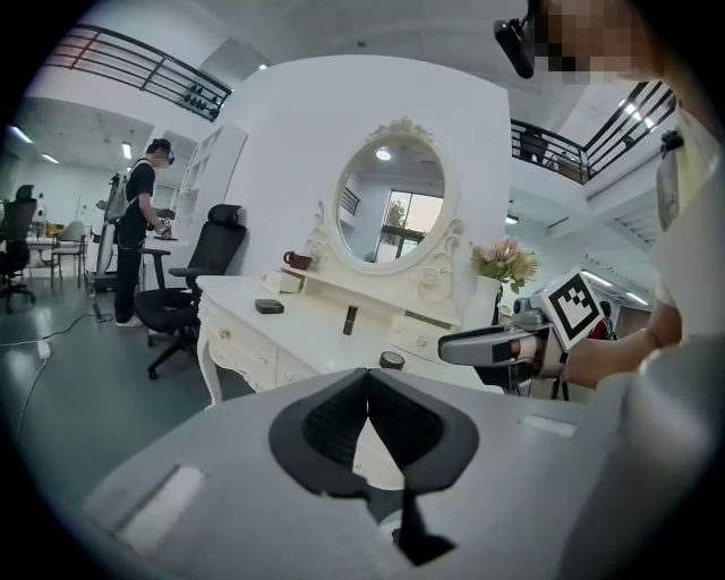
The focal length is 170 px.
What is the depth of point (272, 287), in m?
0.57
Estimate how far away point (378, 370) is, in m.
0.10
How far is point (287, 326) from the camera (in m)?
0.37
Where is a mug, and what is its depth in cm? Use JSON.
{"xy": [298, 259], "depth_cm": 66.8}
